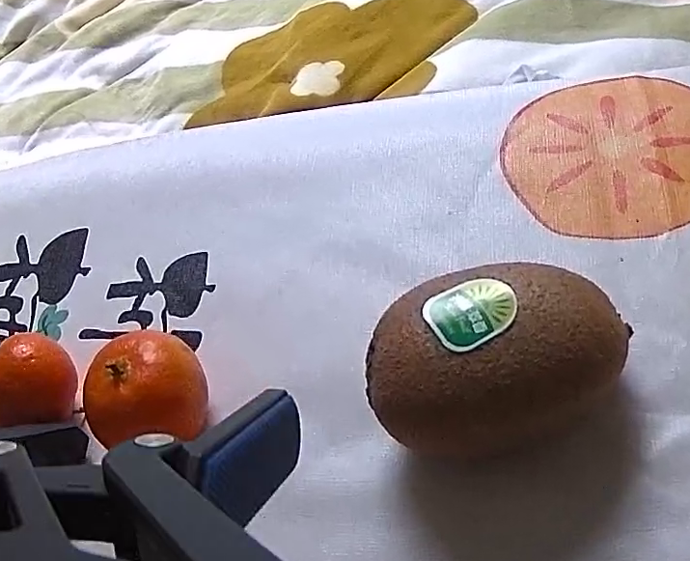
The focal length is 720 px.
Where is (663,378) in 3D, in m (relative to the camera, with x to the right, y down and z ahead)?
(0.083, 0.027, 0.176)

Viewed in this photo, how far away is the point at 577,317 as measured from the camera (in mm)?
161

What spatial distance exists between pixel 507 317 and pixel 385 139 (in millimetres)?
127

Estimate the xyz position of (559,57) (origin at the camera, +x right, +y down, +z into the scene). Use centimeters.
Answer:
(17.0, -18.1, 54.5)

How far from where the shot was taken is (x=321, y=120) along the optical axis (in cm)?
28.9

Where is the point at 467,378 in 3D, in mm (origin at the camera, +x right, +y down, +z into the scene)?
(27, 22, 159)

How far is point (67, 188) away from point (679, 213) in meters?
0.258

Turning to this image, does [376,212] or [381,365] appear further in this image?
[376,212]

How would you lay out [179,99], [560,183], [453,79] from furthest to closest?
[179,99] > [453,79] > [560,183]

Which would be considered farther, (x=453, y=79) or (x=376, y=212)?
(x=453, y=79)

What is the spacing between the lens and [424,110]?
274mm

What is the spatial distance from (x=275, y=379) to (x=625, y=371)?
0.334 feet

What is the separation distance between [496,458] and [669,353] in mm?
55

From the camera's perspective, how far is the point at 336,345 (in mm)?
217

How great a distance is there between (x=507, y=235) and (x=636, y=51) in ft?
1.307

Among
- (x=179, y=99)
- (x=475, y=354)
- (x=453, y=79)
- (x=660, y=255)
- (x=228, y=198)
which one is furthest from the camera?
(x=179, y=99)

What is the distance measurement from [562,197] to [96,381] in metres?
0.156

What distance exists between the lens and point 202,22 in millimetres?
788

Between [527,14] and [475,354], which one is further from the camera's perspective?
[527,14]

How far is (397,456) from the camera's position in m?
0.188

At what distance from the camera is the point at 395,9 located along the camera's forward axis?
0.660 metres

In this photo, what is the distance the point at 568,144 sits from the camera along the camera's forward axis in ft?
0.785

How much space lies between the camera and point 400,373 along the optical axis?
166mm
